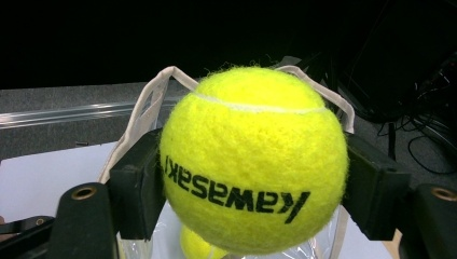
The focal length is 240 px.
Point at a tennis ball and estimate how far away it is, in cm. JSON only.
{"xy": [252, 147], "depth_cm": 6.2}
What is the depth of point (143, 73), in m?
1.292
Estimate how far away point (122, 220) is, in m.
0.071
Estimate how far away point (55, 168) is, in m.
0.336
